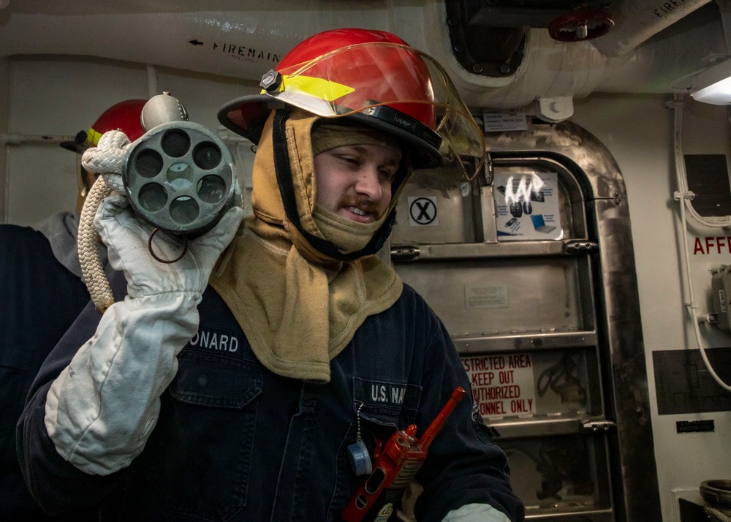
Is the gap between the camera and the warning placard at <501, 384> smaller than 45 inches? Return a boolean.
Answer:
False
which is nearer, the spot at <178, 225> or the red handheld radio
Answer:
spot at <178, 225>
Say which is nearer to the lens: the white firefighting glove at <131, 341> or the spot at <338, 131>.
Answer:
white firefighting glove at <131, 341>
